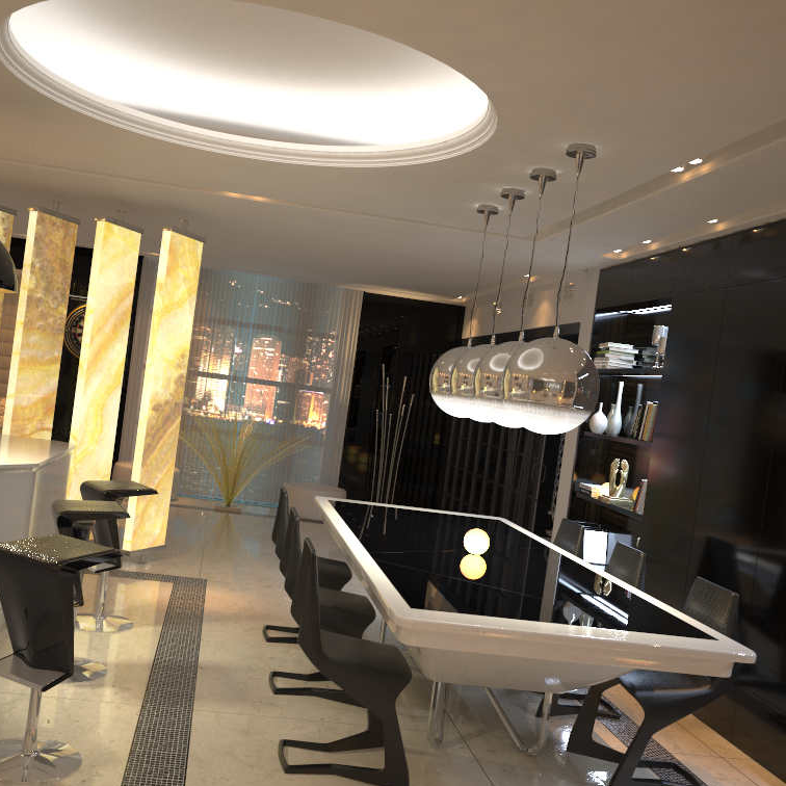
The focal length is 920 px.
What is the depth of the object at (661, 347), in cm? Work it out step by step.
Endpoints: (661, 325), (656, 367)
True size ≈ 28.5 cm
Apparent size = √((661 − 656)² + (367 − 325)²) = 42 px
Depth = focal length × true size ÷ apparent size = 920 × 28.5 ÷ 42 = 624.3 cm
